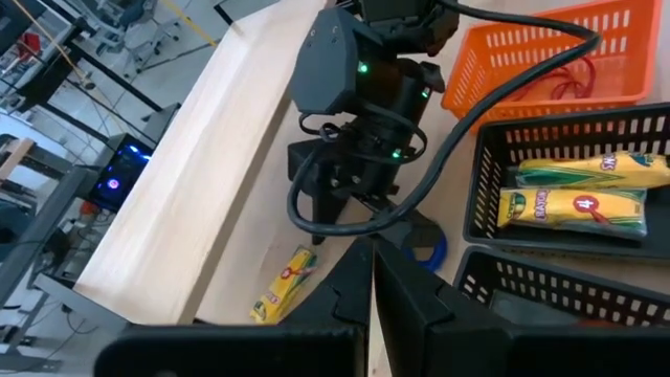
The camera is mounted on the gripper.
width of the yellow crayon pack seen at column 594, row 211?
About 30mm across.
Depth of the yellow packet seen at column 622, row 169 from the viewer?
It's roughly 241mm from the lens.
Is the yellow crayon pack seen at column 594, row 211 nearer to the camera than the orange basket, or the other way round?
Going with the yellow crayon pack.
